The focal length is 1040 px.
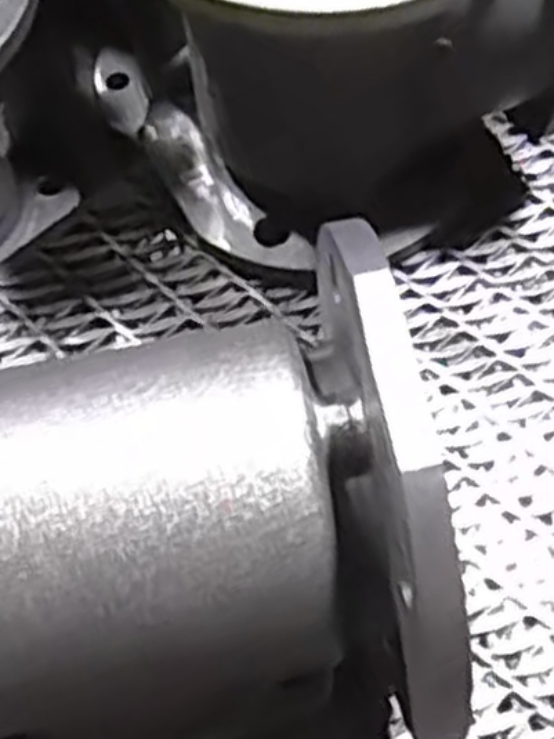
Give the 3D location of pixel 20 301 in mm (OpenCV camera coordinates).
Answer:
(-133, -36, 548)

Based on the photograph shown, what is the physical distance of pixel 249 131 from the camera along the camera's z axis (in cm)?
50.1

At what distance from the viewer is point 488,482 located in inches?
19.08

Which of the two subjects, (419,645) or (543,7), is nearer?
(419,645)

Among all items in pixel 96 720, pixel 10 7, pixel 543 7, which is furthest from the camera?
pixel 10 7

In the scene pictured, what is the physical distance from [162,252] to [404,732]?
26.8cm

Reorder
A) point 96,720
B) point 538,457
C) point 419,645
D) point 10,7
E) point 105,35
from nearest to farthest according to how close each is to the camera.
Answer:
point 419,645
point 96,720
point 538,457
point 10,7
point 105,35

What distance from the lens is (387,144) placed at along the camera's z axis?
0.50 metres

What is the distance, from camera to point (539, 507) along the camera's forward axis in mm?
477

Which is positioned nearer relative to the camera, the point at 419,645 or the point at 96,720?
the point at 419,645

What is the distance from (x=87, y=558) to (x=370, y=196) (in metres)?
0.28

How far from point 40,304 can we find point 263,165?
0.447ft

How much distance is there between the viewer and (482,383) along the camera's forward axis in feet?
1.66

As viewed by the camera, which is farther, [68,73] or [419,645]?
[68,73]

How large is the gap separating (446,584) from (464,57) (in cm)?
25.8

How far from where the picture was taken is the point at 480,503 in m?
0.48

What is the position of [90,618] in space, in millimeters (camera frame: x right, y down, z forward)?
(-54, 72, 315)

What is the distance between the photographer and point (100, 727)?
373mm

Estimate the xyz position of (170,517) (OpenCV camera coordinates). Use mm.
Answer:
(-31, 43, 313)

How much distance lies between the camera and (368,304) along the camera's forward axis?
1.015 feet

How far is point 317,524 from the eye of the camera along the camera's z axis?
1.028 ft

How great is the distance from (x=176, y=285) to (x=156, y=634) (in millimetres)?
257

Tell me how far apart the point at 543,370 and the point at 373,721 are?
0.18 m
